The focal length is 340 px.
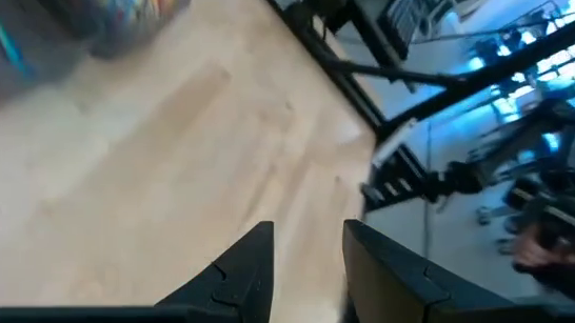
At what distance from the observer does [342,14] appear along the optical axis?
103.4cm

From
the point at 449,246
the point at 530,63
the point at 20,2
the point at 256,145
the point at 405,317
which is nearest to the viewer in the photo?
the point at 405,317

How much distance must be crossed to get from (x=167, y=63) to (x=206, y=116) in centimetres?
9.2

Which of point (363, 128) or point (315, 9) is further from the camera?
point (363, 128)

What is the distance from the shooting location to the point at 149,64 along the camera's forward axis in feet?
1.518

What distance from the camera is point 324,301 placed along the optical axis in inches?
21.32

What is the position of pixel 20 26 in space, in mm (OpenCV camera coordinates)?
(-288, -145, 357)

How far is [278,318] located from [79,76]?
39.7cm

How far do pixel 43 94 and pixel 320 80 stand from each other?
1.867 ft

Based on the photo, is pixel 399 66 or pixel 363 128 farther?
pixel 399 66

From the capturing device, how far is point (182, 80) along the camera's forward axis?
494 mm

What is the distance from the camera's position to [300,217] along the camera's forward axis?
574mm

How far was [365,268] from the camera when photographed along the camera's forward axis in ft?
0.282

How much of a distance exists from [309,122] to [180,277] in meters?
0.414

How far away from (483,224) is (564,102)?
3852 mm

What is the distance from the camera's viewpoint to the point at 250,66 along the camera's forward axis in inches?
24.59

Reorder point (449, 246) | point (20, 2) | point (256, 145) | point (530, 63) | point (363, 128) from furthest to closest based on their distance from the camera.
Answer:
point (449, 246) > point (363, 128) > point (530, 63) > point (256, 145) > point (20, 2)

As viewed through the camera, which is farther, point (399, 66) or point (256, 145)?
point (399, 66)

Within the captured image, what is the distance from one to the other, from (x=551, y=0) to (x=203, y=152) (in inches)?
202.39

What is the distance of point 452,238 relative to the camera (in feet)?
10.807

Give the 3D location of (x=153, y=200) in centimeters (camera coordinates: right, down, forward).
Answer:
(-15.9, 4.6, 39.4)

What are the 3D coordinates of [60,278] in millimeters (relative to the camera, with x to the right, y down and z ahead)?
(-210, 108, 301)

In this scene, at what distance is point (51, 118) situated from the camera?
346 mm
